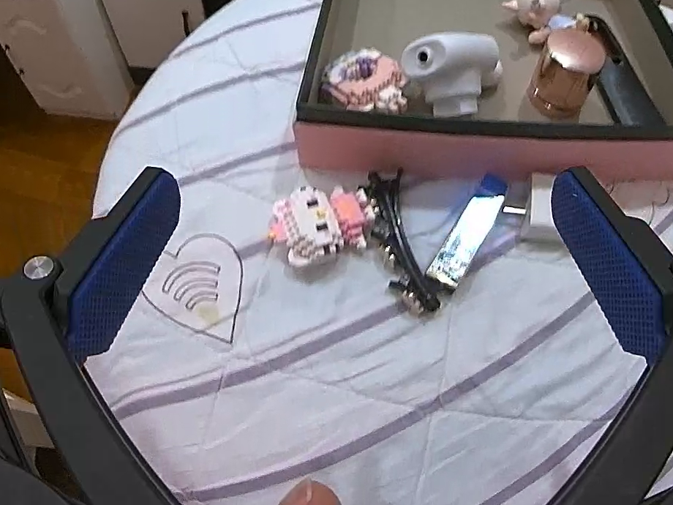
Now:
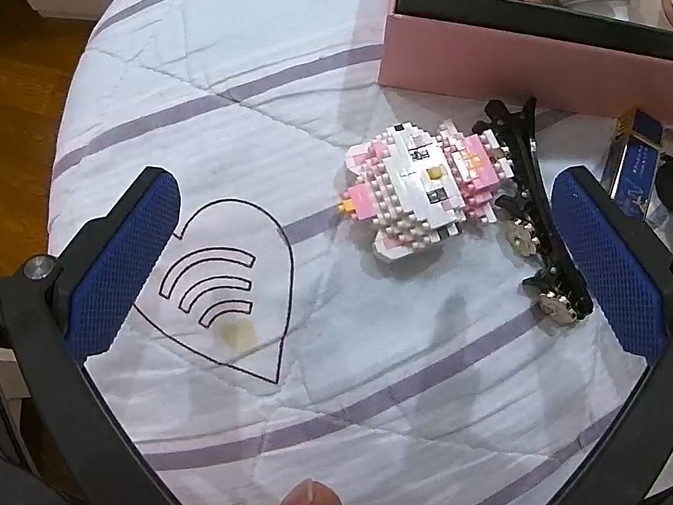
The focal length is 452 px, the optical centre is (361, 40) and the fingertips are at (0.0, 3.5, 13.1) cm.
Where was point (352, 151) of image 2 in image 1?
[276, 204]
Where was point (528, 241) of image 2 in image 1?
[389, 259]
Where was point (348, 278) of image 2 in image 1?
[275, 279]
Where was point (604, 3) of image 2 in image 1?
[452, 100]
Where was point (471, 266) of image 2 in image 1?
[354, 275]
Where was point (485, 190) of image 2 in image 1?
[357, 226]
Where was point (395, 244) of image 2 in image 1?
[299, 257]
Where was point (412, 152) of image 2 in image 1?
[308, 203]
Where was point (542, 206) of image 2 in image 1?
[399, 238]
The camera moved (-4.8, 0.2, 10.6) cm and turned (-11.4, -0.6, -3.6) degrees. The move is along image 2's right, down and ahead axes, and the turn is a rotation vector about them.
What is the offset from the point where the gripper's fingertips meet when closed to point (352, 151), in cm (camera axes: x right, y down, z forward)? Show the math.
Match in image 1: (276, 204)
Lens distortion: too large to triangulate
Depth ≈ 15.8 cm
Right of the camera = (x - centre x) * depth / focal length = (352 - 361) * 15.8 / 452 = -0.3 cm
Down from the camera = (y - centre y) * depth / focal length = (151 - 40) * 15.8 / 452 = 3.9 cm
Offset = (right, down, depth) - fingertips = (-0.3, 3.9, 15.8) - (0.0, 3.5, 13.1) = (-0.3, 0.4, 2.7) cm
Between the fingers? no
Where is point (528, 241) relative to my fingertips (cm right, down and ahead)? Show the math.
Match in image 1: (389, 259)
Lens distortion: too large to triangulate
Depth ≈ 14.2 cm
Right of the camera ≈ 6.0 cm
Down from the camera ≈ 7.2 cm
Offset = (right, down, depth) - fingertips = (6.0, 7.2, 14.2) - (0.0, 3.5, 13.1) = (6.0, 3.7, 1.1) cm
Between the fingers? no
